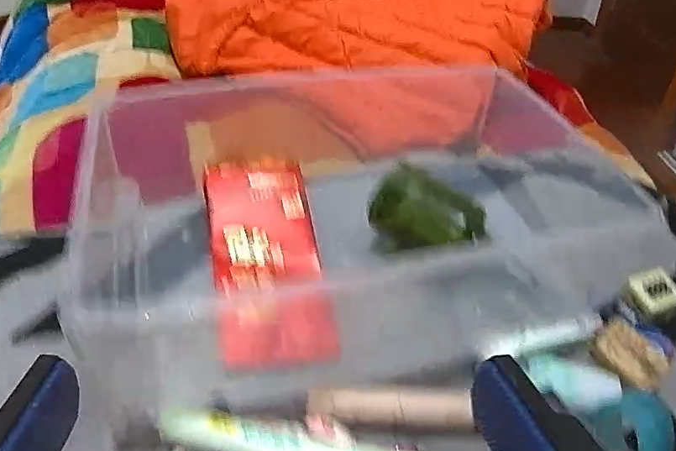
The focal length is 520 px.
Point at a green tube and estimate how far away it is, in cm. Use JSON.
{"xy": [302, 445], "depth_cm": 17.4}
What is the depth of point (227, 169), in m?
0.29
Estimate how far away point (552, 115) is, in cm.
26.5
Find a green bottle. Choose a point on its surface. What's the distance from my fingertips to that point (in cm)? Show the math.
Where the fingertips would meet: pixel (275, 352), depth: about 13.1 cm
Green bottle: pixel (424, 210), depth: about 25.2 cm
Ahead = object depth - fingertip depth = 25.2 - 13.1 = 12.1 cm
Right of the fingertips: about 7.4 cm
Down from the fingertips: about -3.9 cm
Total distance = sqrt(ahead^2 + right^2 + down^2) = sqrt(12.1^2 + 7.4^2 + (-3.9)^2) = 14.7 cm
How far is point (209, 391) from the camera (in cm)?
19.4
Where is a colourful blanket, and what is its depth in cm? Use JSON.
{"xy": [101, 29], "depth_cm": 68.0}
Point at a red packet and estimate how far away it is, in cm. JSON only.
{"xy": [264, 231], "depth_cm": 26.9}
